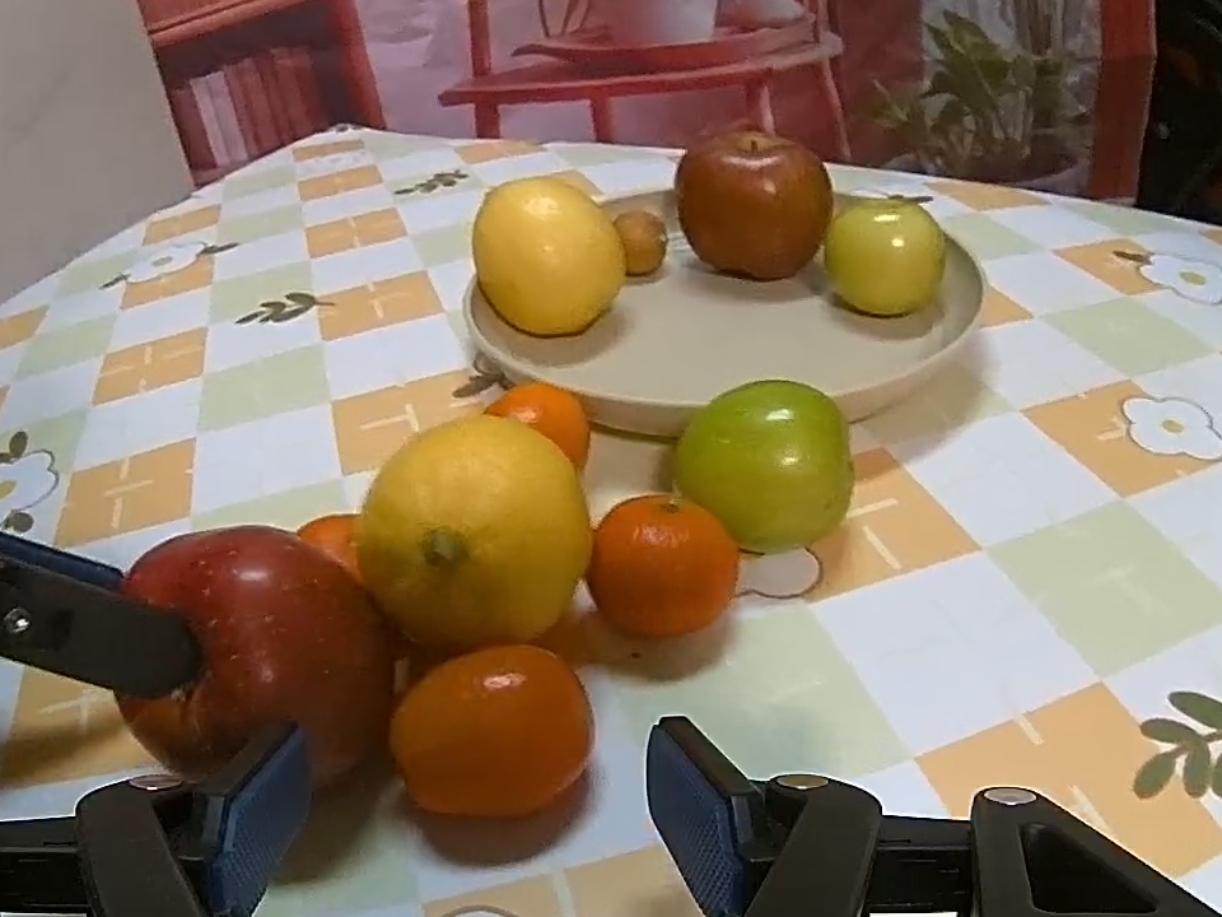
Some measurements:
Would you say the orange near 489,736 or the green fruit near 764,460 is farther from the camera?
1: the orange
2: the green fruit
2
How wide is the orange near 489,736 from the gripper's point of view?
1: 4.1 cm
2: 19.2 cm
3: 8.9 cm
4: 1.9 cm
1
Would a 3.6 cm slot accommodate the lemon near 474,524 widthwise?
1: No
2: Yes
1
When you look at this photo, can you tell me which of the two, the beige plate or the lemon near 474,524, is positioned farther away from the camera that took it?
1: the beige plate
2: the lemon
1
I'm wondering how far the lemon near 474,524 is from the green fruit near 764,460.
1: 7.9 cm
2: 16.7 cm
1
